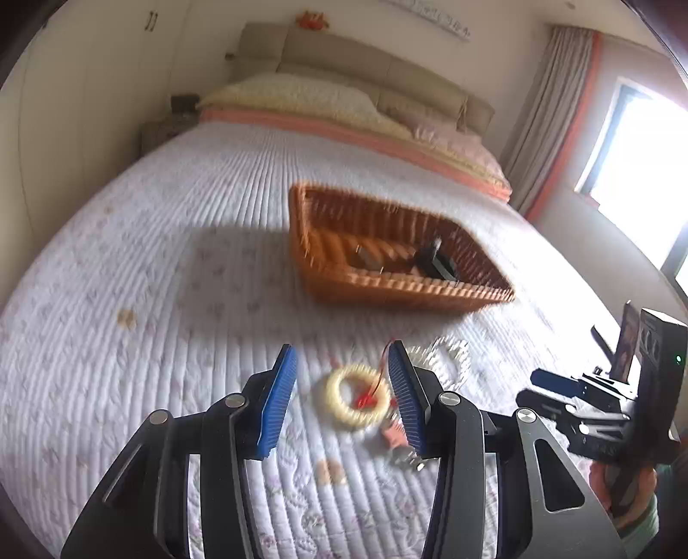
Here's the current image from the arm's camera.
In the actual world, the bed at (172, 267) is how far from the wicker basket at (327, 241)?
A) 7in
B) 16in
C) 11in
A
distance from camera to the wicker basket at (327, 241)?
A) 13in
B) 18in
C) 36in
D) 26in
A
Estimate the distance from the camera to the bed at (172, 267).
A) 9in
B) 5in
A
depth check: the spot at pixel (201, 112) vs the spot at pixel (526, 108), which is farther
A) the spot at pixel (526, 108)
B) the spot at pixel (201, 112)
A
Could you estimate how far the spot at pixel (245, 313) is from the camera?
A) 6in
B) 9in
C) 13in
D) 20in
B
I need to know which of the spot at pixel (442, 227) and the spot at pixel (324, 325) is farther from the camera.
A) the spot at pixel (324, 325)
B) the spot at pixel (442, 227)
B
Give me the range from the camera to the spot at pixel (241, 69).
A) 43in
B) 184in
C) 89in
A
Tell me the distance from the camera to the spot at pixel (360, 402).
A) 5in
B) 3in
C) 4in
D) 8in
D
